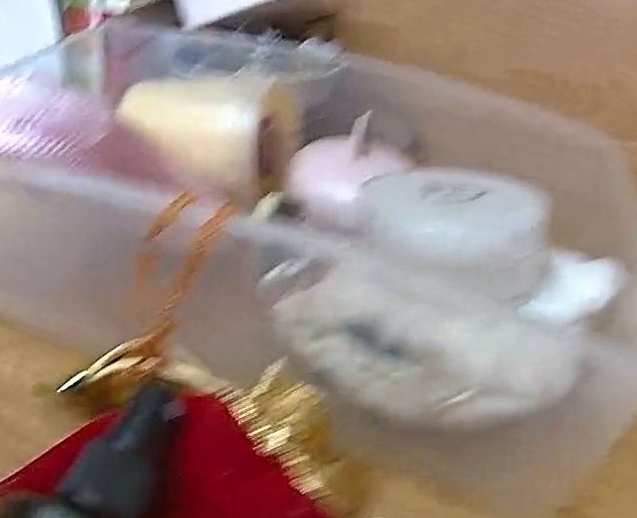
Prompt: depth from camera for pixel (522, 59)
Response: about 0.353 m

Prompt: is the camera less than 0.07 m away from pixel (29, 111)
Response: no

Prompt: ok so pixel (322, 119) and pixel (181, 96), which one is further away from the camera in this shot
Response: pixel (322, 119)

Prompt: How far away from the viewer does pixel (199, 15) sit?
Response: about 0.320 m

